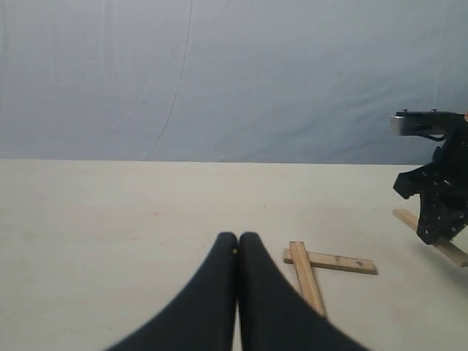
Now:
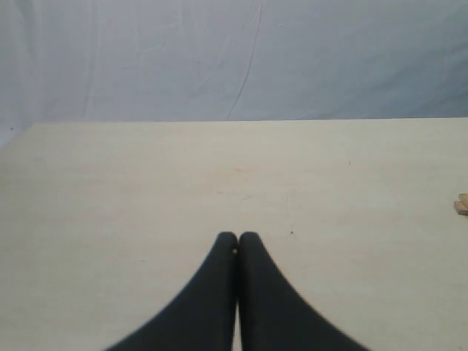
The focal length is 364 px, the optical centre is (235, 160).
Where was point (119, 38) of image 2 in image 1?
[32, 71]
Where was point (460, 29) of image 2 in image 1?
[360, 87]
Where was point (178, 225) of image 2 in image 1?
[83, 277]
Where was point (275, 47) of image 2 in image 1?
[198, 91]
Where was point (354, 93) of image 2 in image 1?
[271, 138]
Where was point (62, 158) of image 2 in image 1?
out of view
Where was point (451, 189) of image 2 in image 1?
[352, 233]
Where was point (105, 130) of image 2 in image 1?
[8, 168]
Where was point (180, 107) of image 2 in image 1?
[98, 145]
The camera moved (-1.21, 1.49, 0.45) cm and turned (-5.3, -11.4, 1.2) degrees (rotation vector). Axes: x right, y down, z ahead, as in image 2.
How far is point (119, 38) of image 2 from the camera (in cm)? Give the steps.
Same point in image 1: (32, 71)
Lens distortion: small
Corrected for the turn = (32, 71) rotated by (5.3, 11.4, -1.2) degrees = (113, 47)
Parallax in y = 47 - 38 = 9 px, too small to triangulate
Depth by eye ≈ 74.1 cm
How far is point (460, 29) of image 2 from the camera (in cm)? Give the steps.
Same point in image 1: (360, 87)
Lens distortion: small
Corrected for the turn = (360, 87) rotated by (5.3, 11.4, -1.2) degrees = (451, 38)
Parallax in x = 451 - 460 = -9 px, too small to triangulate
Depth by eye ≈ 73.1 cm
